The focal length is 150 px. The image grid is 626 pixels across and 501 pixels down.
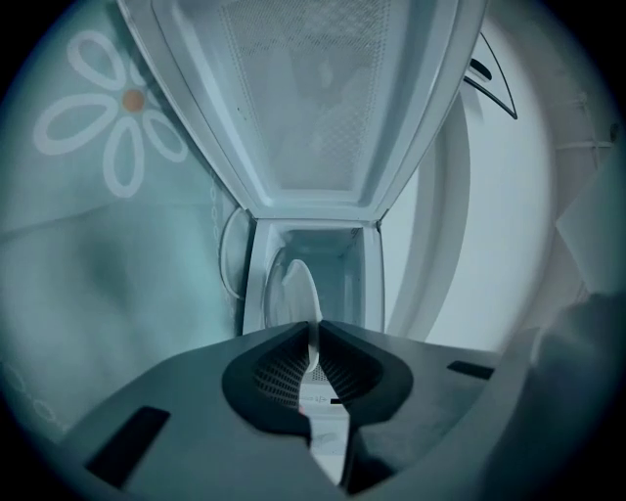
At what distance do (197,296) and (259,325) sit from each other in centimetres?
12.2

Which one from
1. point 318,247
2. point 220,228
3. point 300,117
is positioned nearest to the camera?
point 300,117

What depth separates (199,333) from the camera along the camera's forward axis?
14.4cm

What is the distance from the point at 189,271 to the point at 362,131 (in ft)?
0.78

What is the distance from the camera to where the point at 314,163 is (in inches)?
6.43

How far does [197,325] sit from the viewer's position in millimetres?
143

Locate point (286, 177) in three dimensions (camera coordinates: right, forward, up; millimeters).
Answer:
(-37, 186, 98)

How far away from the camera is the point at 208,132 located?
11.0 cm

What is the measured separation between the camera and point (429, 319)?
64.1cm

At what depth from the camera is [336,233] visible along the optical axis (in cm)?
31.2

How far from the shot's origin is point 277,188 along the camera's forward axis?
204 mm

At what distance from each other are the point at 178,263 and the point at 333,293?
433mm

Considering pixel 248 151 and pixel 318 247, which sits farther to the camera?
pixel 318 247

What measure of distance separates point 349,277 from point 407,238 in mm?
438

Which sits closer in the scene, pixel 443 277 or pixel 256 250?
pixel 256 250

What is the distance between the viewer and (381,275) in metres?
0.25

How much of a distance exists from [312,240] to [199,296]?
1.084 feet

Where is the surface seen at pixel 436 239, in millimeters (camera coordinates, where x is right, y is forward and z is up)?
(634, 634, 55)

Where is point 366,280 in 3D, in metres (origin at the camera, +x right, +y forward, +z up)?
(0.091, 0.246, -0.053)

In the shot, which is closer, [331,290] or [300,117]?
[300,117]

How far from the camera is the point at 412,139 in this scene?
0.11 m

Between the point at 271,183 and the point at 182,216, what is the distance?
12.2cm

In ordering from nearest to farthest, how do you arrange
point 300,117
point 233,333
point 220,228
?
1. point 300,117
2. point 220,228
3. point 233,333
